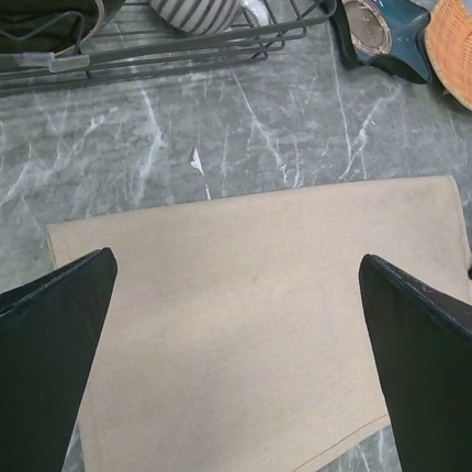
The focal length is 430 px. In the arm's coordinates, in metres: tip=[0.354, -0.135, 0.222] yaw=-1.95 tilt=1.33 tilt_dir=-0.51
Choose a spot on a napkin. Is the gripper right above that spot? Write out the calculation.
Napkin: pixel (254, 307)
Spot straight below the gripper: (106, 333)
Offset right in the picture ~ 0.124 m
Offset up in the picture ~ 0.032 m
Picture right, in the arm's axes = (cos(yaw), sin(yaw)) = (cos(-1.95), sin(-1.95)) = (-0.370, -0.929)
Picture up, in the arm's axes = (-sin(yaw), cos(yaw)) = (0.929, -0.370)
Move = offset right * picture right + offset up * picture up = 0.124 * (-0.370, -0.929) + 0.032 * (0.929, -0.370) = (-0.016, -0.127) m
New position = tip + move = (0.354, -0.135) + (-0.016, -0.127) = (0.338, -0.262) m
Length of the move = sqrt((-0.016)**2 + (-0.127)**2) = 0.128 m
Lined up (within 0.02 m)? 0.128 >= 0.02, so no
